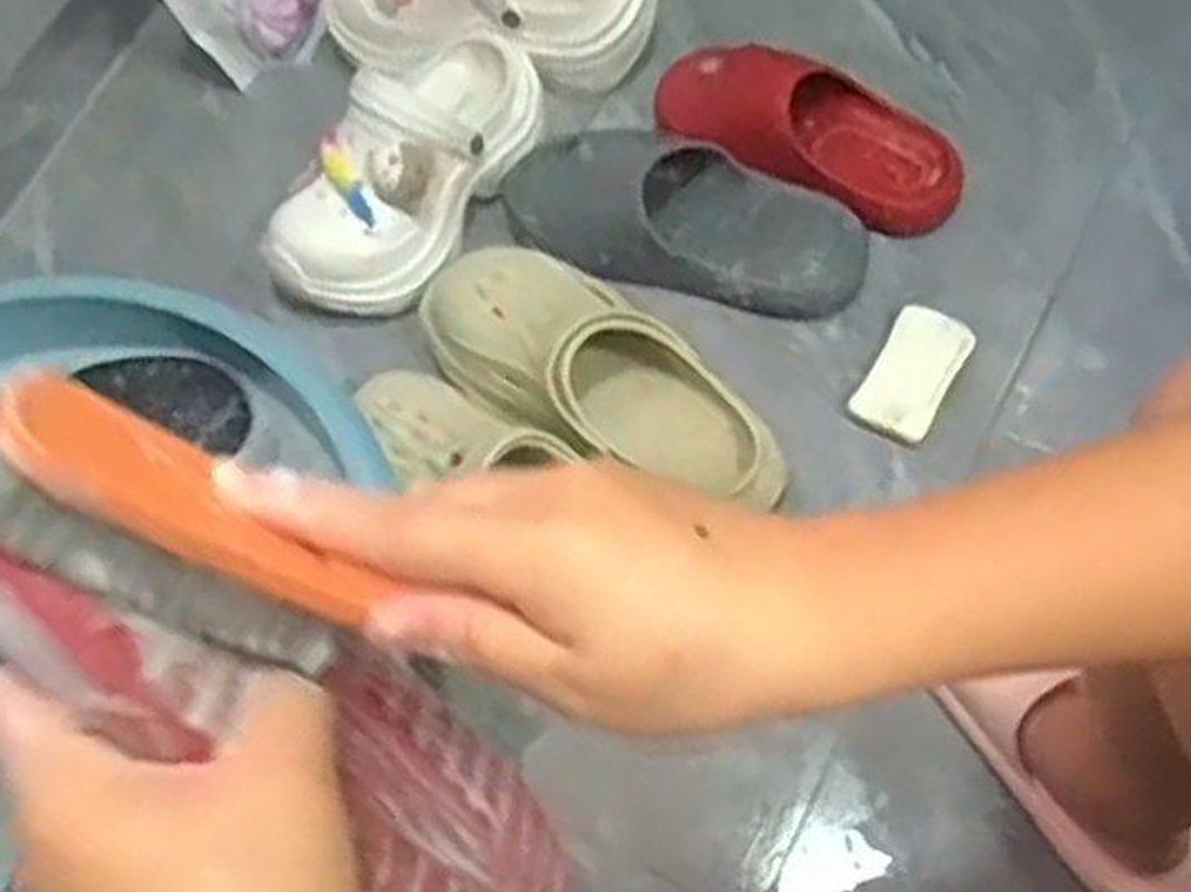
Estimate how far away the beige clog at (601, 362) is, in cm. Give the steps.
Opposite edges: (427, 288), (787, 467)
Real size ≈ 28.3 cm
Size in the image = √((787 - 427)² + (467 - 288)²) = 402 px
Focal length ≈ 1290 px
Distance = focal length · real size / size in the image = 1290 · 28.3 / 402 = 90.8 cm
